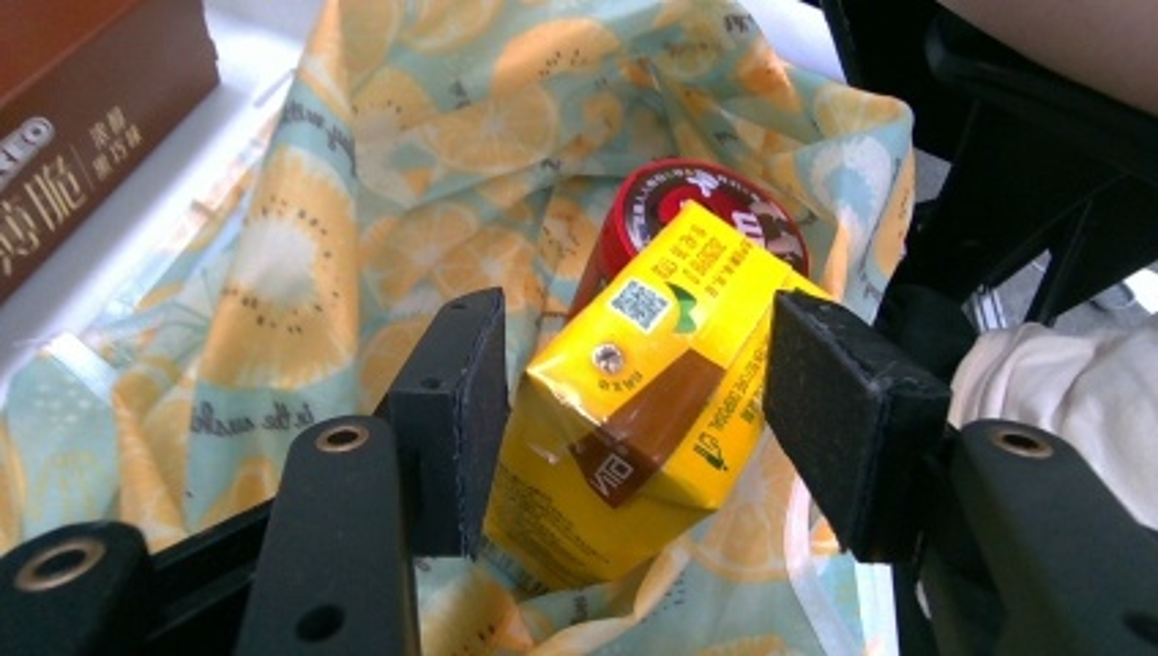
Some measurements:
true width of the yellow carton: 4 cm
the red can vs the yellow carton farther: The red can
